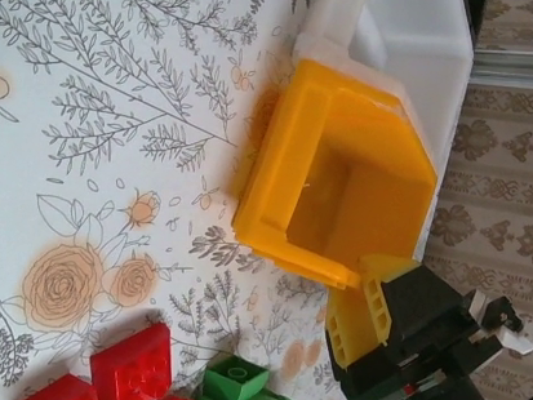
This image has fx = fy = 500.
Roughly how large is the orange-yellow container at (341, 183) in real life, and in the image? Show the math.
Real size ≈ 12.8 cm
Edges: (308, 276), (378, 89)
Size in the image = √((378 − 308)² + (276 − 89)²) = 200 px
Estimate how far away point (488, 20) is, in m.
0.685
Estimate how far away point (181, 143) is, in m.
0.270
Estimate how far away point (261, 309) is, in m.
0.384
